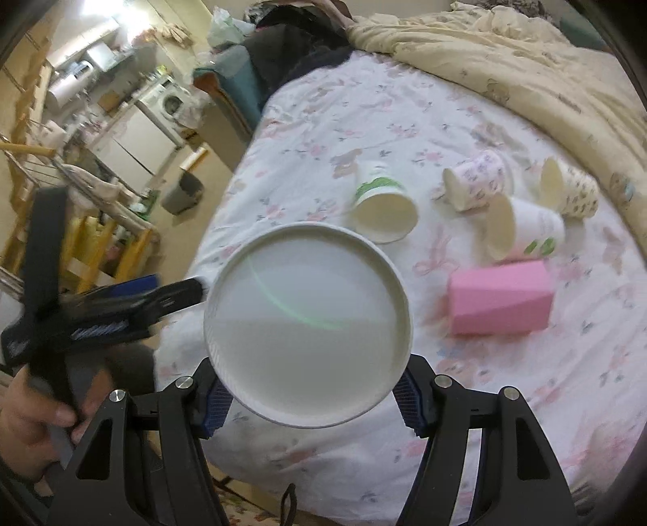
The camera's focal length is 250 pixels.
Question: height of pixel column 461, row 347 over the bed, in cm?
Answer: Pixel column 461, row 347 is 0.0 centimetres above the bed.

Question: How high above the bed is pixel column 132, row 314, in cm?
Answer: Relative to the bed, the height of pixel column 132, row 314 is 15.8 centimetres.

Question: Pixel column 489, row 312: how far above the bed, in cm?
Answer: Relative to the bed, the height of pixel column 489, row 312 is 4.3 centimetres.

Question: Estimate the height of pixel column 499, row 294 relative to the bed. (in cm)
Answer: Relative to the bed, the height of pixel column 499, row 294 is 5.1 centimetres.

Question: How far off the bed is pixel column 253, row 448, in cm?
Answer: Pixel column 253, row 448 is 0.0 centimetres above the bed.

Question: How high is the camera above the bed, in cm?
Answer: The lens's height over the bed is 23.4 centimetres.

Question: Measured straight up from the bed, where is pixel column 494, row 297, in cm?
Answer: Measured up from the bed, pixel column 494, row 297 is at 4.9 centimetres.

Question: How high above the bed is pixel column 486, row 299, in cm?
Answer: Relative to the bed, the height of pixel column 486, row 299 is 4.7 centimetres.

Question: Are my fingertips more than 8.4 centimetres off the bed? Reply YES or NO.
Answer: YES

